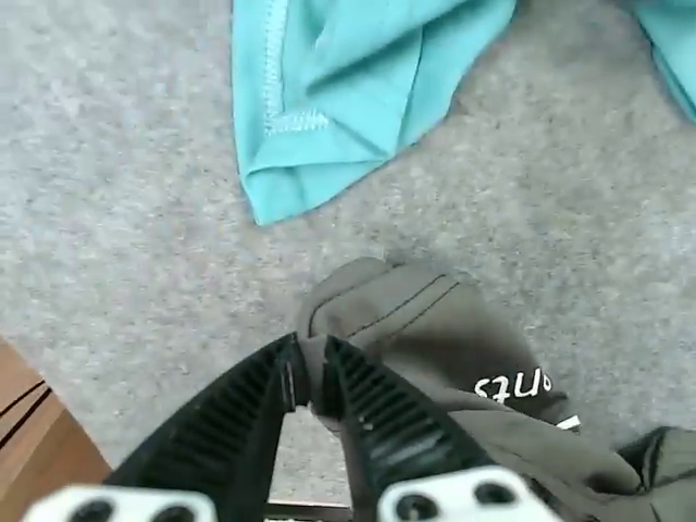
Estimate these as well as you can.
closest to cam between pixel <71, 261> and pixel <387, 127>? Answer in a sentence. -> That's pixel <387, 127>.
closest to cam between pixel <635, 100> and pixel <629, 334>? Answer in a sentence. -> That's pixel <635, 100>.
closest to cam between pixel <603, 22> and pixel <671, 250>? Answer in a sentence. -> That's pixel <603, 22>.
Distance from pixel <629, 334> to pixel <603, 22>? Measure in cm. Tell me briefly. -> About 13.4 centimeters.
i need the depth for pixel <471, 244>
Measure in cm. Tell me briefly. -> Estimated at 20.3 centimeters.
